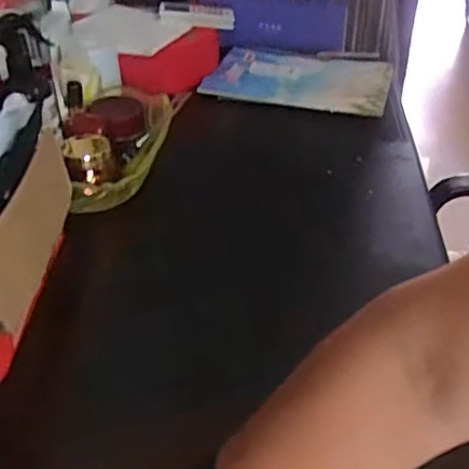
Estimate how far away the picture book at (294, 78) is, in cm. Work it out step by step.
Endpoints: (208, 75), (389, 91)
Real size ≈ 31.3 cm
Size in the image = sqrt((389 - 208)^2 + (91 - 75)^2) = 182 px
Focal length ≈ 640 px
Distance from the camera = focal length * real size / size in the image = 640 * 31.3 / 182 = 110.1 cm
